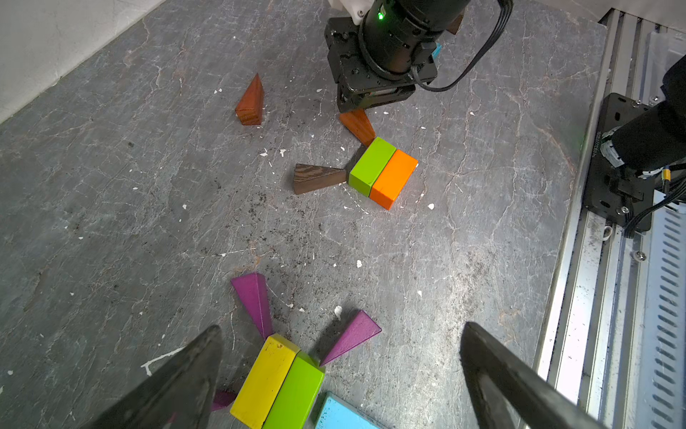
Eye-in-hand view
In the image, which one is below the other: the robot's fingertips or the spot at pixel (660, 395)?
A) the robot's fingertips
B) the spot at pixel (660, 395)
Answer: B) the spot at pixel (660, 395)
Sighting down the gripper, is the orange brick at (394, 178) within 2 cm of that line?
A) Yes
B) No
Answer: B) No
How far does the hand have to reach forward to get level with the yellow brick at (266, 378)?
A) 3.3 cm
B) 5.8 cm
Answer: B) 5.8 cm
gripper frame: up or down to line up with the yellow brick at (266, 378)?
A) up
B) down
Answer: B) down
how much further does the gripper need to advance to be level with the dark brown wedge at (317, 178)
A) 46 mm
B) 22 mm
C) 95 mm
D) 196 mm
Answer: D) 196 mm
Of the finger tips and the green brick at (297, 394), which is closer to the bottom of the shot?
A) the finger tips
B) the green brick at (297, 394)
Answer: B) the green brick at (297, 394)
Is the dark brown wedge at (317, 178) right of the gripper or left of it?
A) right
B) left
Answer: B) left
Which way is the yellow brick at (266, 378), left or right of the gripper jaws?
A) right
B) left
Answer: B) left
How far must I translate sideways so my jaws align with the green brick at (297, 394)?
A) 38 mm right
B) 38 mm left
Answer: B) 38 mm left
